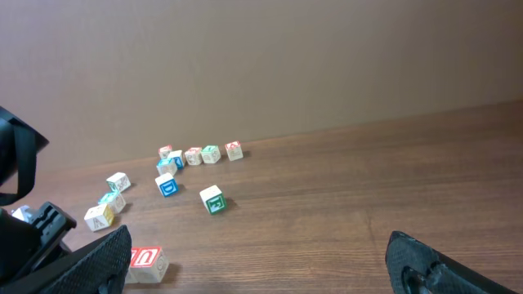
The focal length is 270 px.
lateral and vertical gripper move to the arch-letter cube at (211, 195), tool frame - left 3 inches, down 7 inches
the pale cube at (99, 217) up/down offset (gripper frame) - down 9 inches
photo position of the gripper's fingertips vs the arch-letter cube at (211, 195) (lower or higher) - lower
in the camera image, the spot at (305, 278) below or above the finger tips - below
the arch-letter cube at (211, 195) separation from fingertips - 13 inches
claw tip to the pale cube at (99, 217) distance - 17 inches
